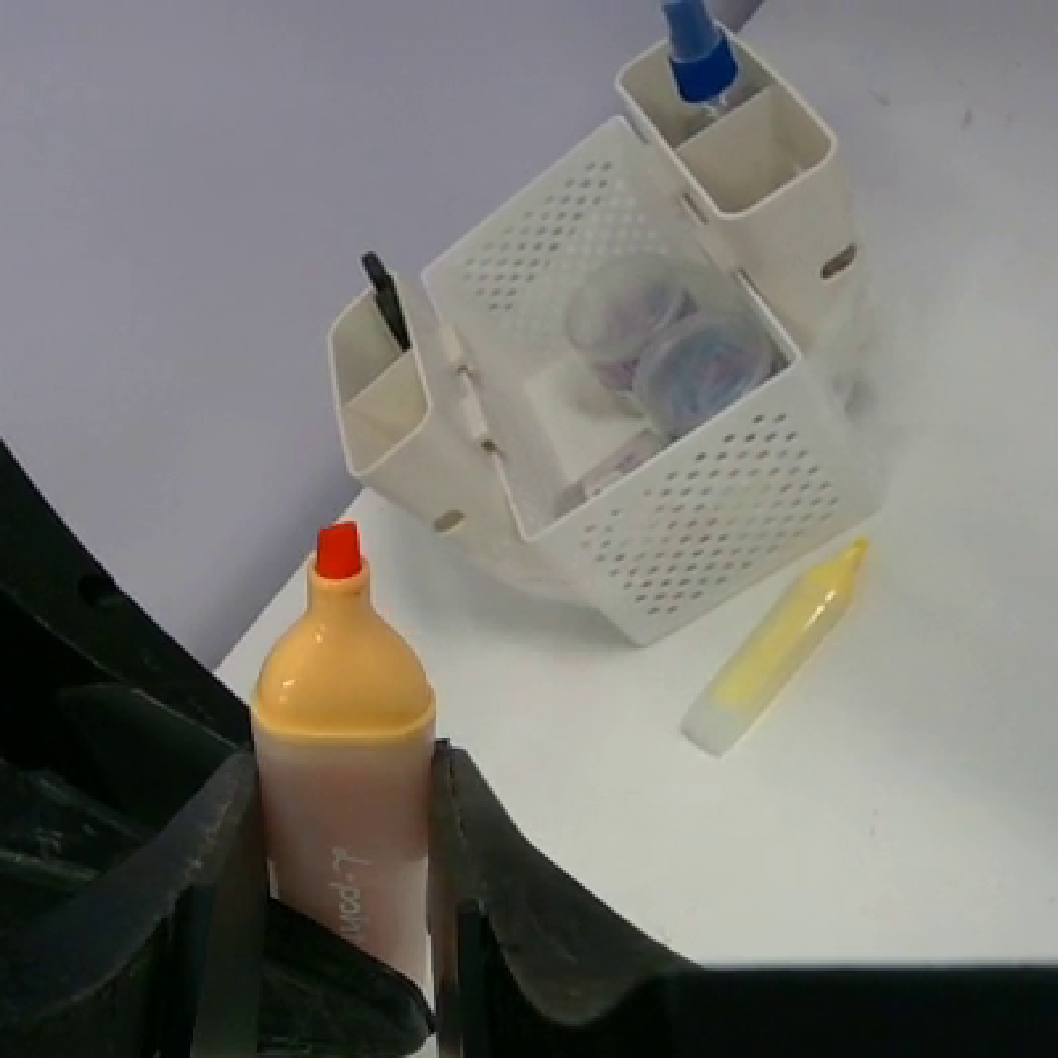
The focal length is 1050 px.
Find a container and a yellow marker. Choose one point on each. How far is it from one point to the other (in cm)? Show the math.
Container: at (728, 517), depth ≈ 41.2 cm
Yellow marker: at (773, 649), depth ≈ 41.9 cm
Difference in the image plane ≈ 5.6 cm
Depth difference = 41.9 - 41.2 = 0.7 cm
Total distance = sqrt(difference in the image plane^2 + depth difference^2) = sqrt(5.6^2 + 0.7^2) = 5.6 cm
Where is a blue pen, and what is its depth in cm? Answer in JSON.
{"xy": [694, 40], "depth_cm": 37.9}
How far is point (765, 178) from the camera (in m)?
0.40
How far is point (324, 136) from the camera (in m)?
0.55
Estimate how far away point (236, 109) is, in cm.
51.9
